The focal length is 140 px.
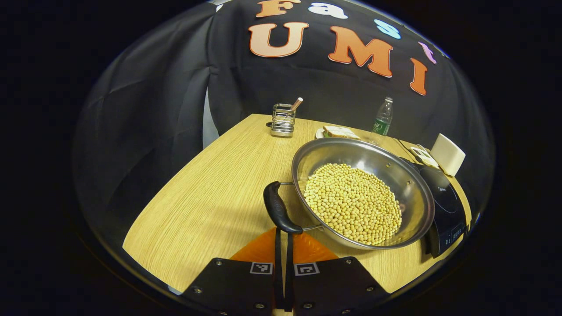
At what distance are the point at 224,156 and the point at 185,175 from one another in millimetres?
109

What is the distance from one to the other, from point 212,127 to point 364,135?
81.3 centimetres

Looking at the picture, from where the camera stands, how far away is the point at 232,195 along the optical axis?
22.7cm

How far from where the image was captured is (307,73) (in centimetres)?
57.1

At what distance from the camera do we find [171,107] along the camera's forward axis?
1.481ft

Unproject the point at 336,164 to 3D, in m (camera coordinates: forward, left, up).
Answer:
(0.313, -0.128, -0.009)

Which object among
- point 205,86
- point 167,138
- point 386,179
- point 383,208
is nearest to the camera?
point 383,208

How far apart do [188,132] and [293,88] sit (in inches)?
23.40

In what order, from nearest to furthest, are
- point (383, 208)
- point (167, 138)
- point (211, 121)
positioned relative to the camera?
point (383, 208)
point (167, 138)
point (211, 121)

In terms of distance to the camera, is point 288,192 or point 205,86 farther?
point 205,86

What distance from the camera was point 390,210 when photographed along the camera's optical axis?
195 millimetres

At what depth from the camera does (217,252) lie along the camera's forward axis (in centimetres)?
13.4

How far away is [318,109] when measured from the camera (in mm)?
684

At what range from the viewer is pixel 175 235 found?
13.5cm

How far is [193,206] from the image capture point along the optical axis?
7.51 inches

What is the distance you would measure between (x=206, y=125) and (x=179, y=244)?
2.320 ft

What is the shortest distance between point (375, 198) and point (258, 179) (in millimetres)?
241

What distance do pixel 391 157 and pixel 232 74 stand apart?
0.868 m

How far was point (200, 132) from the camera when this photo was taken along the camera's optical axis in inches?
25.10

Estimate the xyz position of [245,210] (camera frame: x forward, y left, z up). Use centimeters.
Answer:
(20.4, 5.7, -8.9)

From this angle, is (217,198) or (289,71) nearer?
(217,198)

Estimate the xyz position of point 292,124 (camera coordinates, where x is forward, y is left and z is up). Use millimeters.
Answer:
(429, -35, 129)

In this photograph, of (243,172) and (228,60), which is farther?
(228,60)
